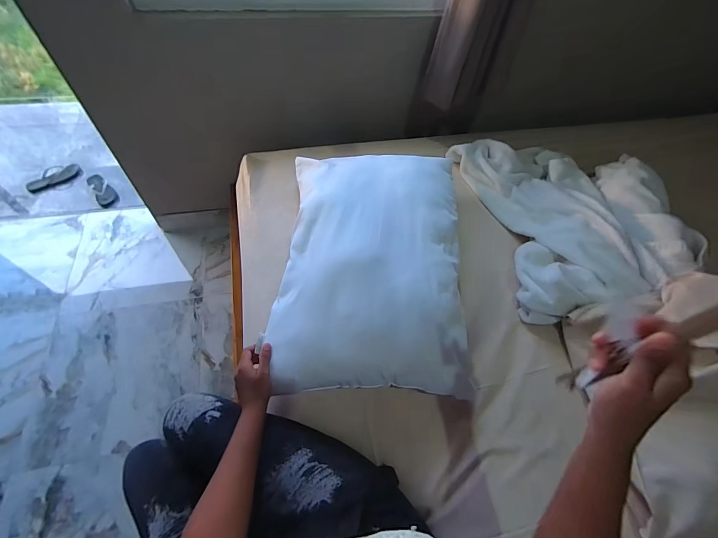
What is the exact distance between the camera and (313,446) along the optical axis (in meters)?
0.62

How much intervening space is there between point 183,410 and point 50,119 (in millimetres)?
2019

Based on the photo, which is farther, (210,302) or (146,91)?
(210,302)

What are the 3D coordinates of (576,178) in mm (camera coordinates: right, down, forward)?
(566, -237, 885)

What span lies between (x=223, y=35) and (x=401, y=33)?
53.2 cm

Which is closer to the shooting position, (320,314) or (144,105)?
(320,314)

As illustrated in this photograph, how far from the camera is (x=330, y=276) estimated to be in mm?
623

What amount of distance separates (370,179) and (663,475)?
2.347 ft

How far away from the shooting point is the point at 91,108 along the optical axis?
985 mm

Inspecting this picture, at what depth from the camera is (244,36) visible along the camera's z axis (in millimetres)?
1036

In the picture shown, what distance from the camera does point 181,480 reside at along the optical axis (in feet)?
1.84

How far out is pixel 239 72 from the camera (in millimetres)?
1111

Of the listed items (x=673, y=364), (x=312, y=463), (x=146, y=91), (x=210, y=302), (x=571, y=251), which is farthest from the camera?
(x=210, y=302)

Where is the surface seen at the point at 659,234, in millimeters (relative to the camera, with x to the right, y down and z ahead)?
(660, -75, 746)

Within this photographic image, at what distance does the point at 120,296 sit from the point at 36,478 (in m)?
0.56

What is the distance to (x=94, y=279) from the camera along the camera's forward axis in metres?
1.29

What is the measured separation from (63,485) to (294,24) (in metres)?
1.50

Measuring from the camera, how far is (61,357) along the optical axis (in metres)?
1.12

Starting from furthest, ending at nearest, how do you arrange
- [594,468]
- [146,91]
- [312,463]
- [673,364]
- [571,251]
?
[146,91]
[571,251]
[312,463]
[594,468]
[673,364]

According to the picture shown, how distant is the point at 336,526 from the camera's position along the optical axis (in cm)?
43.9

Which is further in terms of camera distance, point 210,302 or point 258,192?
point 210,302

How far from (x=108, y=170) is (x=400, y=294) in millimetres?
1647

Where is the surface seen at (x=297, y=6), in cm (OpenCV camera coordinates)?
(-17.4, -74.3, 96.0)
